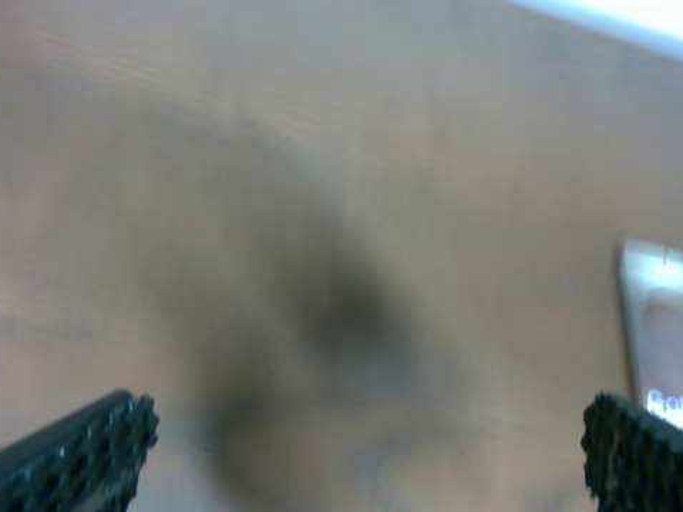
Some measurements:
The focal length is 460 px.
Of the two, the surface at [184, 185] and the surface at [501, 184], which one is farther back?

surface at [501, 184]

Of the two, the surface at [621, 107] and the surface at [77, 73], which one is farther back?

surface at [621, 107]

Of the two, the surface at [14, 319] and the surface at [534, 295], which one is farther back?

surface at [534, 295]

